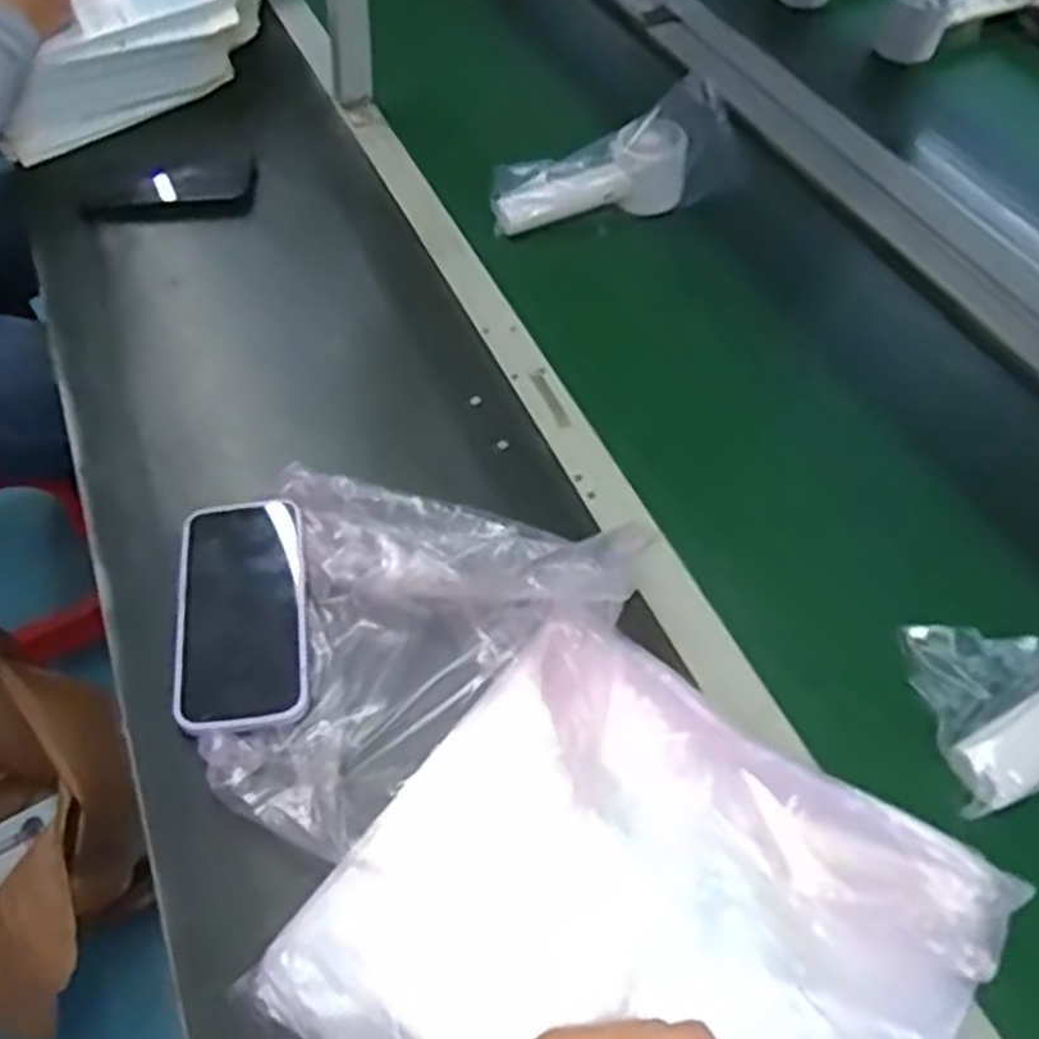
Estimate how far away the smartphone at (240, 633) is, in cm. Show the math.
Edge pixels: (237, 504), (243, 731)
True size parallel to the image plane ≈ 13.6 cm
Size in pixels = √((243 − 237)² + (731 − 504)²) = 227 px
Focal length ≈ 970 px
Depth = focal length × true size / size in pixels = 970 × 13.6 / 227 = 58.1 cm
